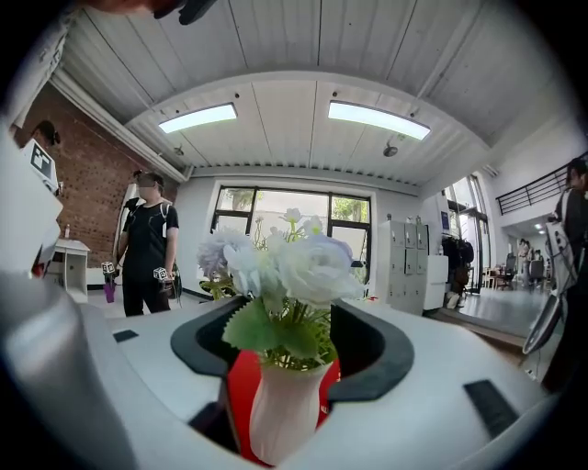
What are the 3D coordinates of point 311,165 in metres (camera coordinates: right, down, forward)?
(0.432, -1.328, 2.645)

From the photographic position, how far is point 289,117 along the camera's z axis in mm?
1591

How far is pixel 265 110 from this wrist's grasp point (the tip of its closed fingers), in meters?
2.171

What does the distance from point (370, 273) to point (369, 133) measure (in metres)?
2.529

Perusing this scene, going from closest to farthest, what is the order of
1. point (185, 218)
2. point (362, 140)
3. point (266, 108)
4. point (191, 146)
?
point (266, 108) → point (362, 140) → point (191, 146) → point (185, 218)

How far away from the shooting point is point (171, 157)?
2.416 m

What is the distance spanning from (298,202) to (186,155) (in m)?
2.727

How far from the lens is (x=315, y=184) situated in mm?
2795

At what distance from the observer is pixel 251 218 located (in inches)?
119.28

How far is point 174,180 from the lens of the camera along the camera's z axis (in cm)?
279.2

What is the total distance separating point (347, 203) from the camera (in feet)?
9.894

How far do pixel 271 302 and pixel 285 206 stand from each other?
306.5 cm

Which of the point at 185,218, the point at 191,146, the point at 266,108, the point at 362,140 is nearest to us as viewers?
the point at 266,108

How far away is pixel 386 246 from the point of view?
2.136 meters

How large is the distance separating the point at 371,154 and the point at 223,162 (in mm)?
2986

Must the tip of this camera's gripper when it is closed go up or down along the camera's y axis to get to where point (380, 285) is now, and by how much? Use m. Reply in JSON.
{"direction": "down", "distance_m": 0.916}

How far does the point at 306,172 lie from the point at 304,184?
25.0 centimetres

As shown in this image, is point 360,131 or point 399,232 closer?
point 360,131

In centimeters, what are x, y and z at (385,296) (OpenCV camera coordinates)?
(156.8, 107.6, 191.4)

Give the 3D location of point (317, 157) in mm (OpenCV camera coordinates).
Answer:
(494, -1359, 2360)

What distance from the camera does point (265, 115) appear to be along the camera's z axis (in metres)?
1.556

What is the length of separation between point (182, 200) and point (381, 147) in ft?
14.362

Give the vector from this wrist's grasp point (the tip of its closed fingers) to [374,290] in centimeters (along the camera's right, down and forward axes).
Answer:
(159.5, 107.6, 217.7)

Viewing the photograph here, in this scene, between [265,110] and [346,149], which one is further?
[346,149]

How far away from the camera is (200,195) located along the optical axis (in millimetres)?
2936

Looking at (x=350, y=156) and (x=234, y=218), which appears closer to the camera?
(x=350, y=156)

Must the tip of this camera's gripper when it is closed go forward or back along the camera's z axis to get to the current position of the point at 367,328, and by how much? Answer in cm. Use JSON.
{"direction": "back", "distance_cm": 5.5}
